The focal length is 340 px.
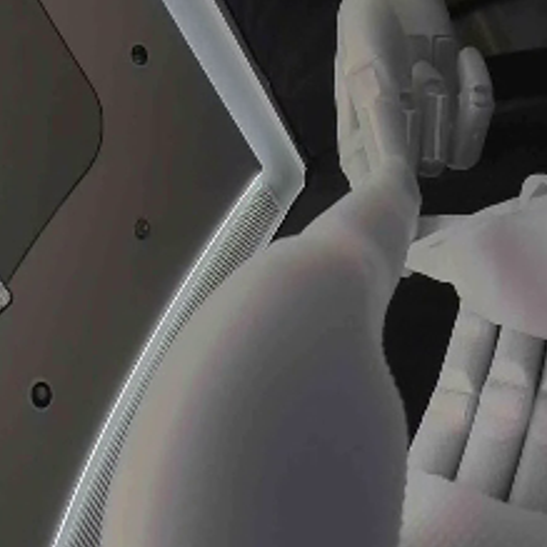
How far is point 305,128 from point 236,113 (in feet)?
1.128

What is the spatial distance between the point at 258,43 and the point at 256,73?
0.114m

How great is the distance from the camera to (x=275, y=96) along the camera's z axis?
63.31 inches

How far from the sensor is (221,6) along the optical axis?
1419mm

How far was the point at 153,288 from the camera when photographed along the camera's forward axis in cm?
141.9

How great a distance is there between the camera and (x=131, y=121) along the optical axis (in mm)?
1320

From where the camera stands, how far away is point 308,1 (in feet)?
4.018

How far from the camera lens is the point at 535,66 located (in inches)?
31.73

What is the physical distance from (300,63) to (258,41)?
0.238 meters

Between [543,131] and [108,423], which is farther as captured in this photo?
[108,423]

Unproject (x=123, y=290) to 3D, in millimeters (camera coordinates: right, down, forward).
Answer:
(-609, 46, 1349)

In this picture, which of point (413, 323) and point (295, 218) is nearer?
point (413, 323)

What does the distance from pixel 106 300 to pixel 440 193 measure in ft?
4.174

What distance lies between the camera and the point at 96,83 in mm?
1223

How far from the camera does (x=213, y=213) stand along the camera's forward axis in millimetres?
1542

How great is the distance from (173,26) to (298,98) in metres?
0.624

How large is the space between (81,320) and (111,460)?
0.443 metres

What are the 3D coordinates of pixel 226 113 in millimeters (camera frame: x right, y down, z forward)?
(-236, -579, 1532)

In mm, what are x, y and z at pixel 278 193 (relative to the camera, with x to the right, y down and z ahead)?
(18, -315, 1691)

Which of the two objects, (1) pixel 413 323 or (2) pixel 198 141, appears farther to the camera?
(2) pixel 198 141

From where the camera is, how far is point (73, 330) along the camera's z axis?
1.224 m
